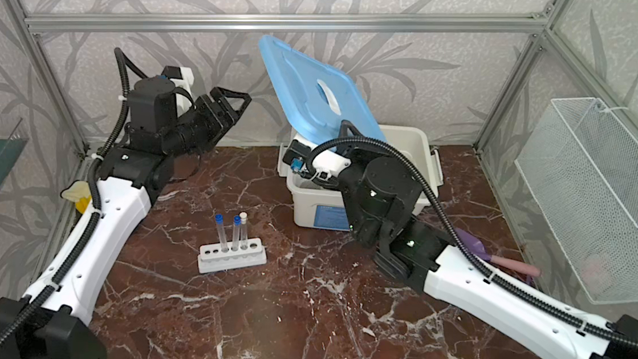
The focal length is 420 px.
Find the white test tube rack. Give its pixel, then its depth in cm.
(213, 257), 96.6 cm
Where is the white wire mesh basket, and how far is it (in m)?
(618, 238), 0.786 m
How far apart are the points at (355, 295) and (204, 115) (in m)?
0.548
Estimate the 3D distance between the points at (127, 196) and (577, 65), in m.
0.936
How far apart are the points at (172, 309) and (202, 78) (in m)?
0.589
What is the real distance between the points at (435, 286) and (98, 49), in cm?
93.8
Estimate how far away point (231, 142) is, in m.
1.283
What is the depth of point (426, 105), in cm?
119.9
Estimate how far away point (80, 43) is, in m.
1.031
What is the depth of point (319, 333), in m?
0.893
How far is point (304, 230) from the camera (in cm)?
104.7
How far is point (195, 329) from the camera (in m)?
0.899
